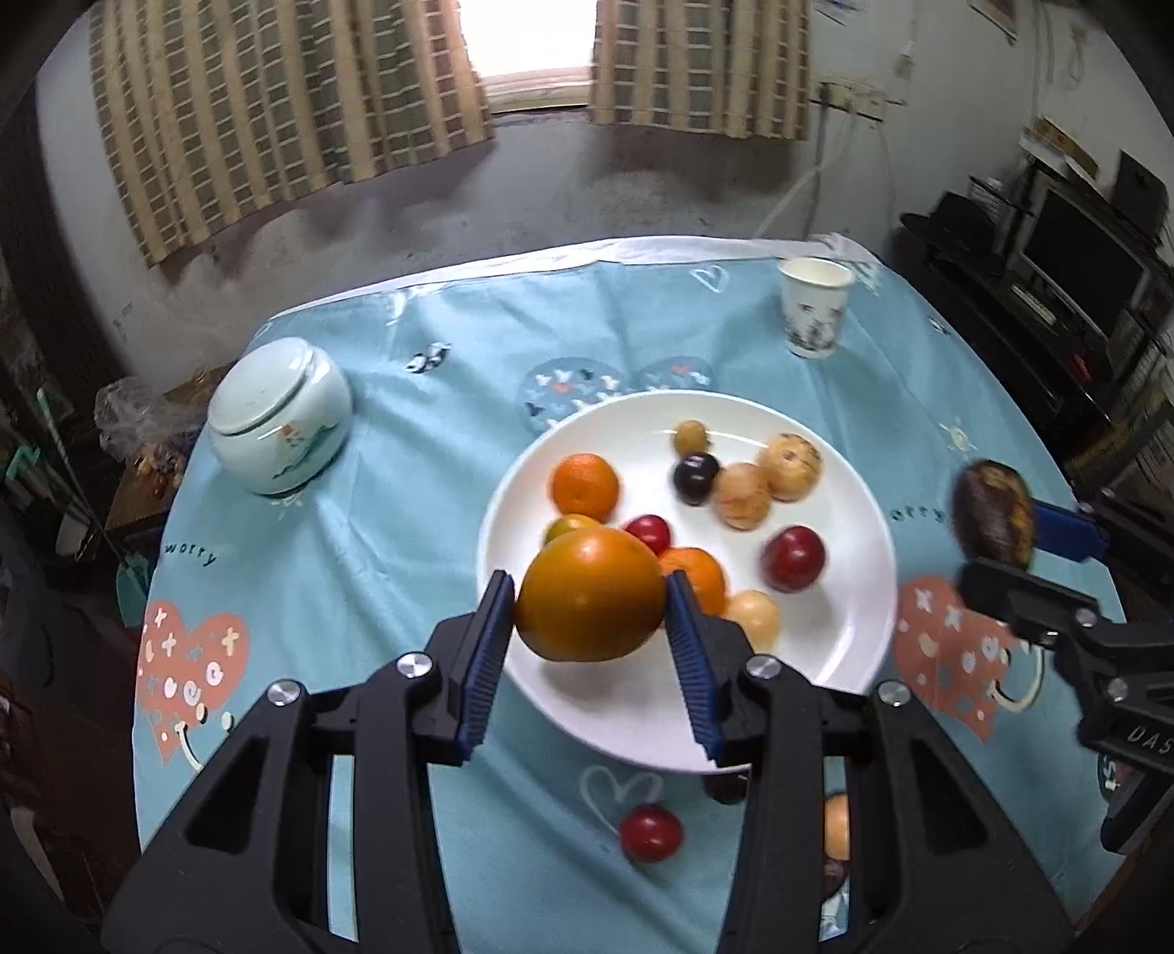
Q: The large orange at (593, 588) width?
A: 3.7 cm.
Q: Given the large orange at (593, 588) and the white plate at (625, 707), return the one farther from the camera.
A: The white plate.
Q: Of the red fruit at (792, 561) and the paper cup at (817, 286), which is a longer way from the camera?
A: The paper cup.
